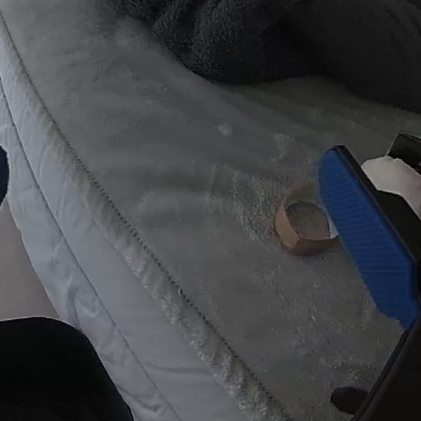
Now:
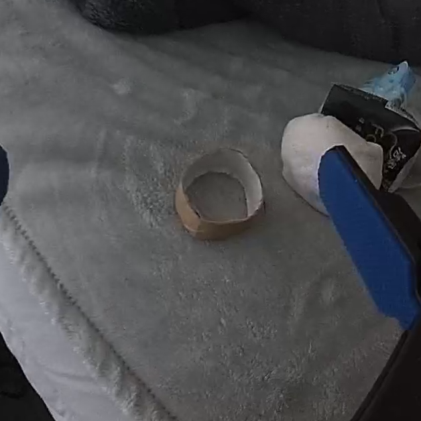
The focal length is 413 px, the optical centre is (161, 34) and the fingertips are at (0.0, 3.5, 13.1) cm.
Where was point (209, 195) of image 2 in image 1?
[301, 220]
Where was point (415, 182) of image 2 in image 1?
out of view
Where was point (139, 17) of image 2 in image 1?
[237, 69]
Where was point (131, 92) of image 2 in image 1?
[233, 133]
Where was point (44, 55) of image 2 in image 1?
[155, 98]
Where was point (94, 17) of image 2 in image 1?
[197, 66]
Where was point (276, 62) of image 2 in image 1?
[346, 113]
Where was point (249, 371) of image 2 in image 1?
[332, 358]
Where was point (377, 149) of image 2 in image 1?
out of view
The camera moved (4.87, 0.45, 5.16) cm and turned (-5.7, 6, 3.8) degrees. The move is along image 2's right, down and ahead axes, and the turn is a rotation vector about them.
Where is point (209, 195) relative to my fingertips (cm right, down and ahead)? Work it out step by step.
Same point in image 1: (301, 220)
Lens distortion: too large to triangulate
Depth by eye ≈ 22.3 cm
Right of the camera ≈ 2.8 cm
Down from the camera ≈ 9.2 cm
Offset = (right, down, depth) − fingertips = (2.8, 9.2, 22.3) − (0.0, 3.5, 13.1) = (2.8, 5.7, 9.2) cm
Between the fingers? no
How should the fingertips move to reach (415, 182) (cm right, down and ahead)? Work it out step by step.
Same point in image 1: out of view, so can't triangulate
Depth by eye ≈ 22.9 cm
Right of the camera ≈ 17.3 cm
Down from the camera ≈ 10.0 cm
Offset = (right, down, depth) − fingertips = (17.3, 10.0, 22.9) − (0.0, 3.5, 13.1) = (17.3, 6.5, 9.8) cm
Between the fingers? no
